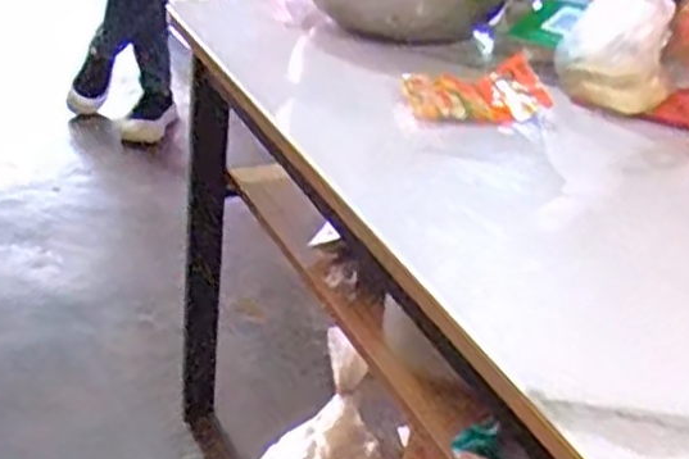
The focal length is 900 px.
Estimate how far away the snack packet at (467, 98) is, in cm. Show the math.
Edge pixels: (410, 110), (543, 83)
Real size ≈ 14.0 cm
Size in pixels = √((543 − 410)² + (110 − 83)²) = 136 px
Depth = focal length × real size / size in pixels = 900 × 14.0 / 136 = 92.6 cm
